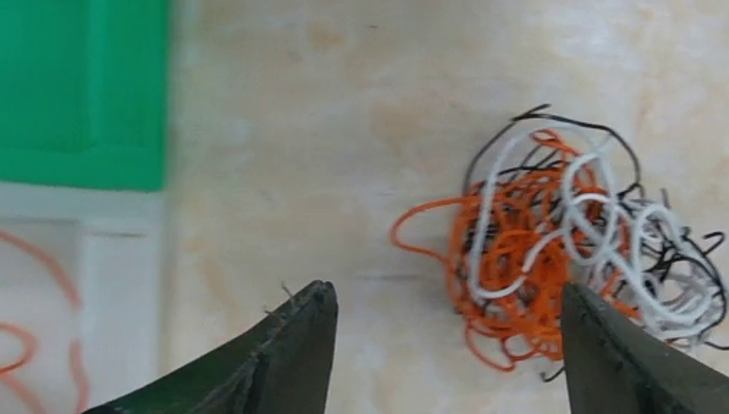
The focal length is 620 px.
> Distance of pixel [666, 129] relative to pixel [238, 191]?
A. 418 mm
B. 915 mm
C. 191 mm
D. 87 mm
C
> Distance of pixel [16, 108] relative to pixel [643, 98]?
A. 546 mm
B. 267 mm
B
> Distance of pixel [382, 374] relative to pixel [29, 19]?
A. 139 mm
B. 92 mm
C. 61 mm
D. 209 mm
D
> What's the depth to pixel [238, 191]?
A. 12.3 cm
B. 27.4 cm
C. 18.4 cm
B
